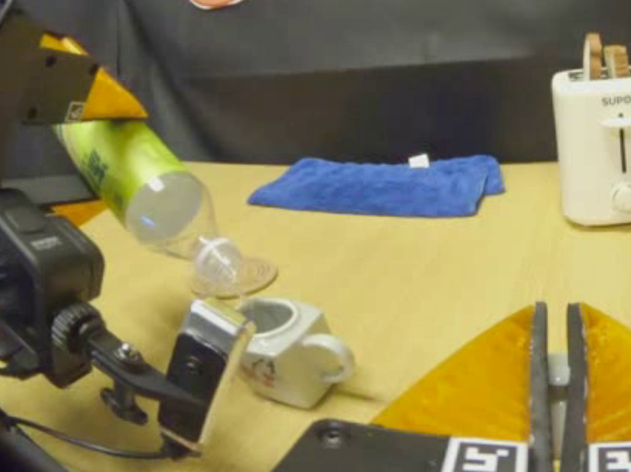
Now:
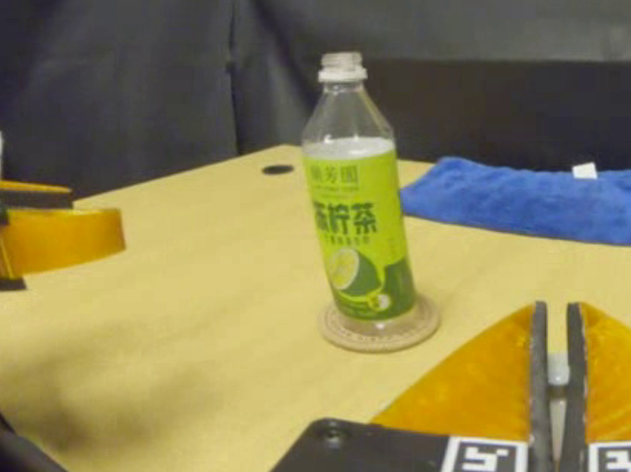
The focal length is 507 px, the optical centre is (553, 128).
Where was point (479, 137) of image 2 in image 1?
[332, 140]
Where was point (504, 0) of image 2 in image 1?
[341, 16]
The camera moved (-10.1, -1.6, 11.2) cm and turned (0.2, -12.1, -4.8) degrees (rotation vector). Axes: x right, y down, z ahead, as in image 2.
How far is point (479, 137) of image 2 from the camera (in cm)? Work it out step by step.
In image 1: (332, 140)
Lens distortion: too large to triangulate
Depth by eye ≈ 85.0 cm
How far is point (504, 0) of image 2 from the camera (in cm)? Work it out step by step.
In image 1: (341, 16)
Lens distortion: too large to triangulate
Depth by eye ≈ 78.3 cm
